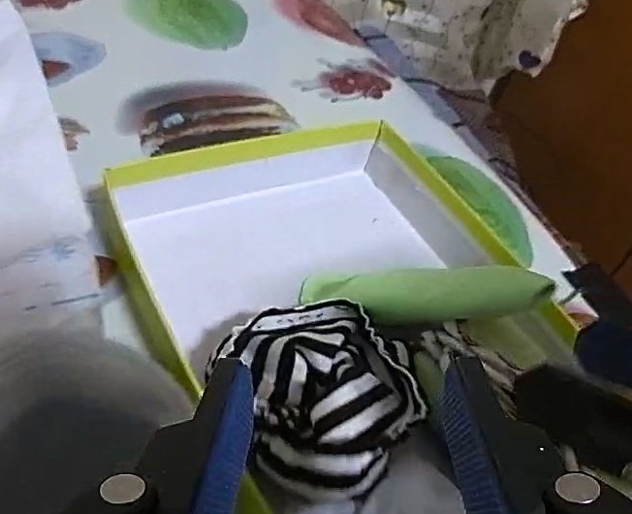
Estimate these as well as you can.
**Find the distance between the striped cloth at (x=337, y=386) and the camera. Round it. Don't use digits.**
Nineteen centimetres

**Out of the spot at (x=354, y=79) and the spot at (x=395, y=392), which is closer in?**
The spot at (x=395, y=392)

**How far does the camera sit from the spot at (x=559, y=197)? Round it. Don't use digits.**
One hundred three centimetres

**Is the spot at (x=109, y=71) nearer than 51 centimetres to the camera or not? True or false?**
True

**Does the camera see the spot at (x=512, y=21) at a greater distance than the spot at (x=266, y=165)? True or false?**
True

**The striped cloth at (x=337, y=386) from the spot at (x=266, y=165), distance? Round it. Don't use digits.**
Thirteen centimetres

